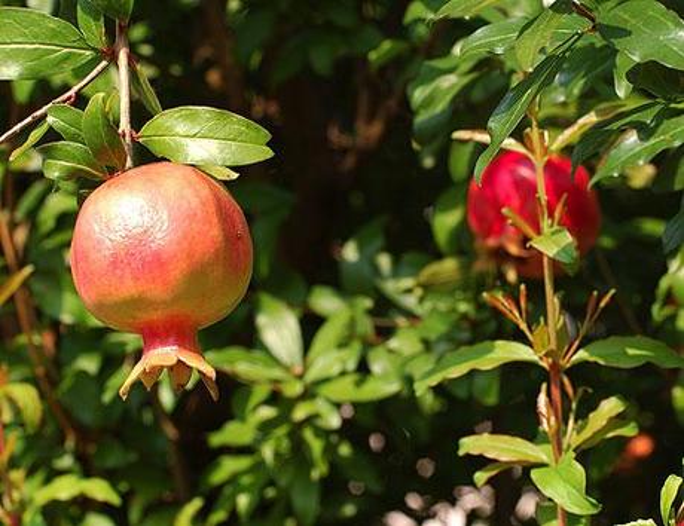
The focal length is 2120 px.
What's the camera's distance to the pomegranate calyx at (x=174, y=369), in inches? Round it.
36 in
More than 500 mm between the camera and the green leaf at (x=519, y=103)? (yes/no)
Yes
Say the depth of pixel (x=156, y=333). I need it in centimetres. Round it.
87 cm
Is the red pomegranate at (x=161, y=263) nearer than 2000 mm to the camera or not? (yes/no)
Yes
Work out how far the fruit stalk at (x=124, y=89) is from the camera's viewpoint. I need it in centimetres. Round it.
87 cm
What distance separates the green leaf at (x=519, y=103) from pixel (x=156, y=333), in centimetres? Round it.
18 cm
